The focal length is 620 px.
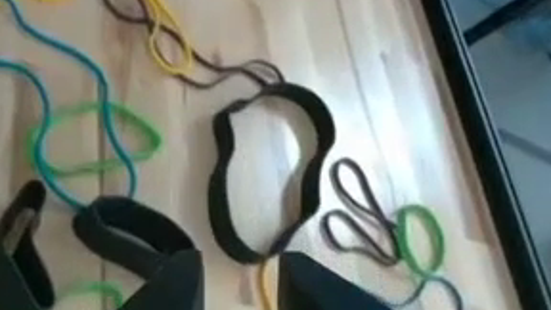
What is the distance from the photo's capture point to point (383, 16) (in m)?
0.58

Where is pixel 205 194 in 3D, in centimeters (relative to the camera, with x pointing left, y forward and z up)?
(3.8, 33.6, -2.1)

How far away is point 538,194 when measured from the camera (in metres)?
2.77

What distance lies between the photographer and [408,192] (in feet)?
1.55

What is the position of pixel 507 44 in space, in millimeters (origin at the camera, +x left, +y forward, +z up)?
(-1152, 3324, 549)

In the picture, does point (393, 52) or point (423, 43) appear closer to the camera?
point (393, 52)

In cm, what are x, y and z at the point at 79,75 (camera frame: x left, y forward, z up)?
(10.1, 31.3, 4.1)

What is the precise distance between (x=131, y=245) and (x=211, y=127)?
0.371 feet

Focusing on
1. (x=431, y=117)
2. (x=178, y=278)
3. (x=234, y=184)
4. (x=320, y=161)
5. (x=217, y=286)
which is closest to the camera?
(x=178, y=278)

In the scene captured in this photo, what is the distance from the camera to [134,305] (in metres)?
0.08

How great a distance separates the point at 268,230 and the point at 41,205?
0.14 metres

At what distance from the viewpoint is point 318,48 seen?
1.578 feet

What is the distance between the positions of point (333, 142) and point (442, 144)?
5.61 inches

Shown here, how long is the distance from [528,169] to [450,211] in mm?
2493

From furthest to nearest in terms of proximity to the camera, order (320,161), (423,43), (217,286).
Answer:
(423,43), (320,161), (217,286)

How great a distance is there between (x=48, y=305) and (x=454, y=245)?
334 millimetres

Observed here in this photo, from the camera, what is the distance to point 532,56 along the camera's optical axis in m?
3.47

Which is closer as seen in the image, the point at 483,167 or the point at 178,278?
the point at 178,278

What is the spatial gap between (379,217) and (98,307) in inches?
8.90

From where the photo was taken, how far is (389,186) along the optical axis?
1.507ft

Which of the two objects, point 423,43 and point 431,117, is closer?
point 431,117

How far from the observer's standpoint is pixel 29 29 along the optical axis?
30.4 cm

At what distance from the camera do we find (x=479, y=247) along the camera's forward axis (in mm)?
506
